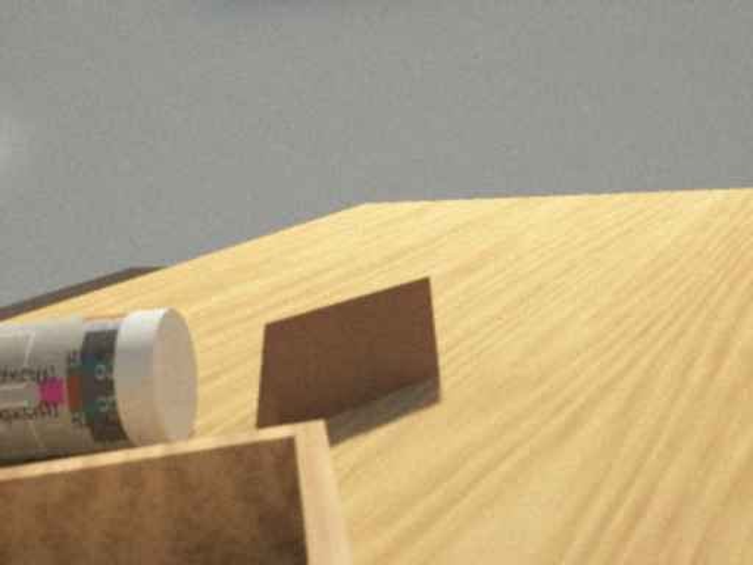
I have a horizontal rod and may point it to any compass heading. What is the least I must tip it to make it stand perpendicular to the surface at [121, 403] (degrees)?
Approx. 1°.
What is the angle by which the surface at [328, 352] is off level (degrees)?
Approx. 90°.
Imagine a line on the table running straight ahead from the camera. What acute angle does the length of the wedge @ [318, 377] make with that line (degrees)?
Approx. 52°.
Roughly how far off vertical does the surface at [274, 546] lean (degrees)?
Approx. 0°.
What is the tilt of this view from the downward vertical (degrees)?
Approx. 78°.
